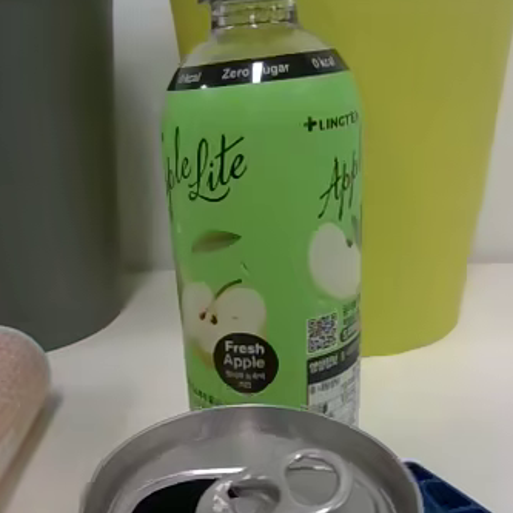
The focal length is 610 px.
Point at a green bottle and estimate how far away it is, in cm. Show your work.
Pixel: (262, 171)
Edges: (164, 162), (359, 162)
Size in the image = 359 − 164 = 195 px
Physical size ≈ 5.8 cm
Distance = focal length × physical size / size in the image = 610 × 5.8 / 195 = 18.1 cm
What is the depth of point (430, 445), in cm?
27.2
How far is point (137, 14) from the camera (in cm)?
45.8
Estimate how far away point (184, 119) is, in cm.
17.2
